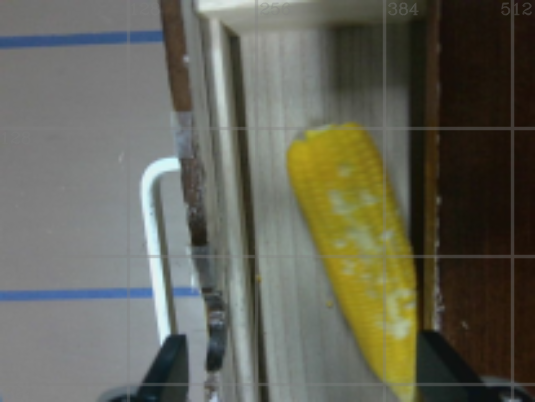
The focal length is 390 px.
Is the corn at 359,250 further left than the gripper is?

No.

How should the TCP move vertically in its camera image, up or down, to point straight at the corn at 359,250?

Up.

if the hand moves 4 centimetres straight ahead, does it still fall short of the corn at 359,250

Yes.

